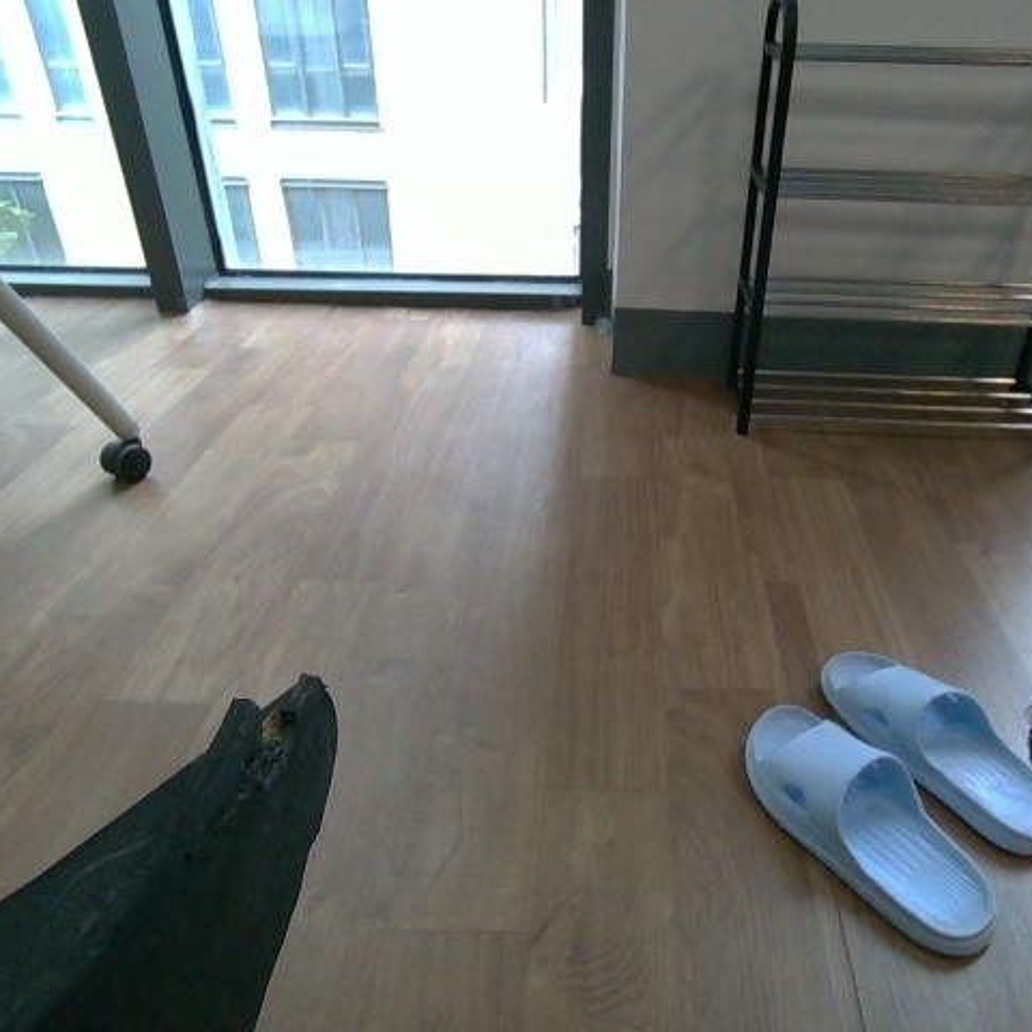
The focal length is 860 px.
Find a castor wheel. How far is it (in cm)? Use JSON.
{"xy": [123, 461], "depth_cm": 117.3}
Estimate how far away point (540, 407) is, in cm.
136.2
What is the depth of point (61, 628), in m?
0.89
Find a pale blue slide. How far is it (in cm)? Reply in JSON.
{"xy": [846, 796], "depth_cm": 67.1}
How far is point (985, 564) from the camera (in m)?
0.98
